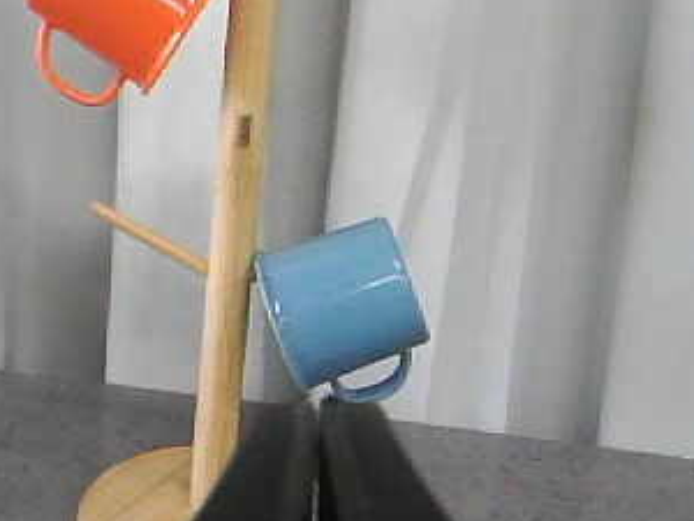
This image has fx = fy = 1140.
**Tell me how far into the scene the point at (278, 193) sits, measured from the camera.
A) 2241 mm
B) 1258 mm
C) 707 mm**
C

**Tell me how far into the scene the point at (565, 96) sits, measured from the camera.
A) 995 mm
B) 665 mm**
B

**Tell me how far into the scene the point at (651, 123) sits, measured from the camera.
A) 1293 mm
B) 655 mm**
B

**Tell me how far into the scene the point at (123, 461) sits, measured from the camera.
A) 6219 mm
B) 1331 mm
C) 2877 mm
D) 616 mm**
D

**Tell me how far into the scene the point at (593, 255) sits, measured from the camera.
A) 216 mm
B) 389 mm
C) 701 mm**
C

